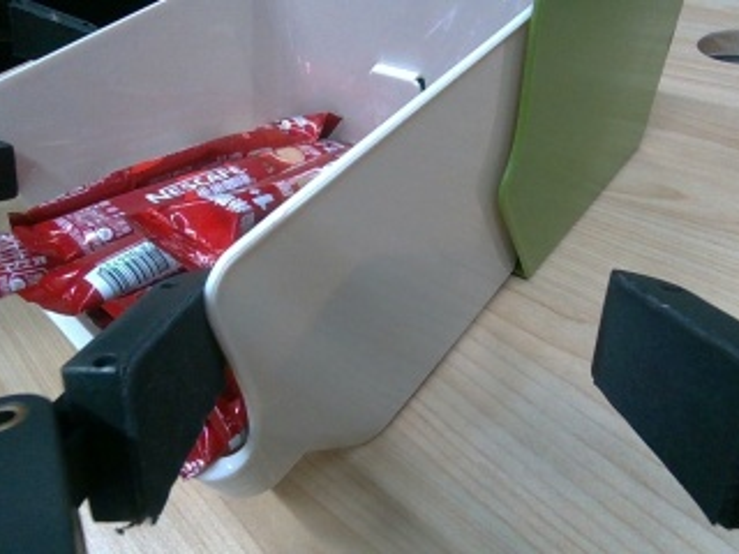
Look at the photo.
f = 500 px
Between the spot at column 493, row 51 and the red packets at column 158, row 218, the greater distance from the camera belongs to the red packets at column 158, row 218.
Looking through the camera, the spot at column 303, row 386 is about 4.5 inches away.
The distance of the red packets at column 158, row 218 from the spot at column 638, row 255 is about 7.7 inches.
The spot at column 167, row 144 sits 8.0 inches from the camera.
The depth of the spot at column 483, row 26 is 6.5 inches.
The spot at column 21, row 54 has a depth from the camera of 8.7 inches.
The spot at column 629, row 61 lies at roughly 7.8 inches from the camera.
